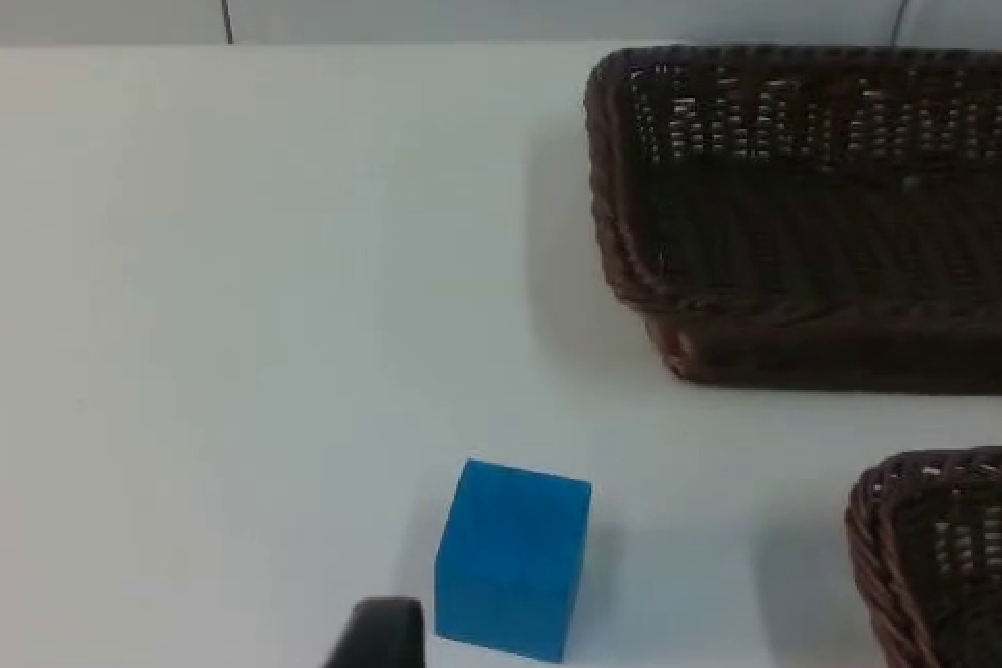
With respect to the wicker weave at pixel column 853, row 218, the blue cube at pixel column 517, row 525 is positioned to the left in the frame.
In this shot, the vertical image direction of the blue cube at pixel column 517, row 525 with respect to the wicker weave is down.
